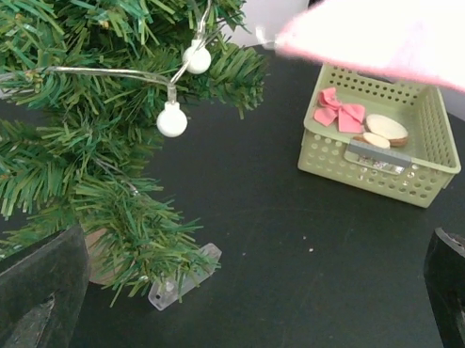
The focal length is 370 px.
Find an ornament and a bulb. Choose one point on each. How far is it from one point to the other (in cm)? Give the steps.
Ornament: at (199, 56), depth ≈ 19.7 cm
Bulb: at (171, 122), depth ≈ 19.1 cm
Difference across the image ≈ 3.8 cm
Depth difference = 19.7 - 19.1 = 0.6 cm
Distance = √(difference across the image² + depth difference²) = √(3.8² + 0.6²) = 3.8 cm
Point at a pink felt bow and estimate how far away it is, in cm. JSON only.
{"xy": [349, 113], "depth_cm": 67.2}
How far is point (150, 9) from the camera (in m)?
0.19
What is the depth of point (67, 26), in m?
0.18
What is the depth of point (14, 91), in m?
0.16
